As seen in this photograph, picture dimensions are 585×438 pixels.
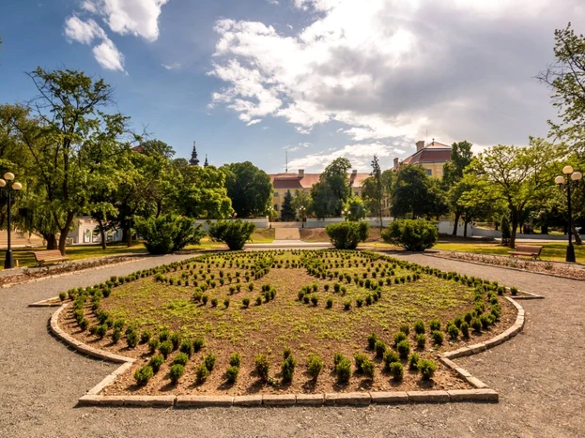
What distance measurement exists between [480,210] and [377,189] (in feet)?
66.9

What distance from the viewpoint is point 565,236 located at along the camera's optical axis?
40.2 meters

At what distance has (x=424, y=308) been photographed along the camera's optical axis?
715cm

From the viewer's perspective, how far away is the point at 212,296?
330 inches

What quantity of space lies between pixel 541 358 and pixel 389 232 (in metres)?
17.5

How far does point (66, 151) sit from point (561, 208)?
41.2 meters

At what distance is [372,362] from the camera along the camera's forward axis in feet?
13.8

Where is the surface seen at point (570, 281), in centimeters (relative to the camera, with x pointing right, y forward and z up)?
(888, 1023, -201)

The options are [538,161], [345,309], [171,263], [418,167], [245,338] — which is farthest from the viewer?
[418,167]

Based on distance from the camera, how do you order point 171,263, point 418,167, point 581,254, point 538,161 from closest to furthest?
point 171,263
point 581,254
point 538,161
point 418,167

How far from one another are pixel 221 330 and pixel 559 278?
37.7 ft

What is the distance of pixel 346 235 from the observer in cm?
2252

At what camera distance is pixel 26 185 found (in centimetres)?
2197

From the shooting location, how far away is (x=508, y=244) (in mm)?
29643

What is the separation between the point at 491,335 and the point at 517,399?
84.9 inches

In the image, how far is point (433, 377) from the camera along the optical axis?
408 centimetres

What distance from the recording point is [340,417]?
3.31 meters

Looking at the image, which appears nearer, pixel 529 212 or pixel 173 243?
pixel 173 243

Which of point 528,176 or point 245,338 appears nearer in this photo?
point 245,338

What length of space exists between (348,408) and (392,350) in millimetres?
1789

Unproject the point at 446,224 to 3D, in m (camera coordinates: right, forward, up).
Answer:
(23.15, 48.13, -0.85)

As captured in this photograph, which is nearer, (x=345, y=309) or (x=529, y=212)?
(x=345, y=309)

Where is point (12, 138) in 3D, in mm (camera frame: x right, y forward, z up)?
(-19763, 22545, 5699)
